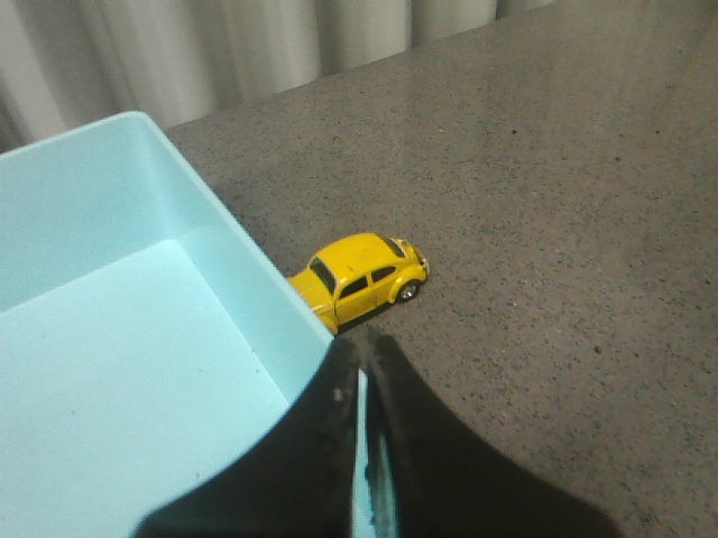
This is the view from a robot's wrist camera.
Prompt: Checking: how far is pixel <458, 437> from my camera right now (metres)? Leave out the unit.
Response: 0.076

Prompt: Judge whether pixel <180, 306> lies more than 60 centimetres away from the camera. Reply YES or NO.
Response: NO

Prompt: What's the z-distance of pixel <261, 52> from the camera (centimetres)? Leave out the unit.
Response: 58.7

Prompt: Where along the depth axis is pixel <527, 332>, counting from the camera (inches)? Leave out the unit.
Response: 13.2

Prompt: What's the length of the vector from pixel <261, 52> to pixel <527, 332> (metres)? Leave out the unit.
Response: 0.415

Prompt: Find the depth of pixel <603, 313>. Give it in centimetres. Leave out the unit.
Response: 34.3

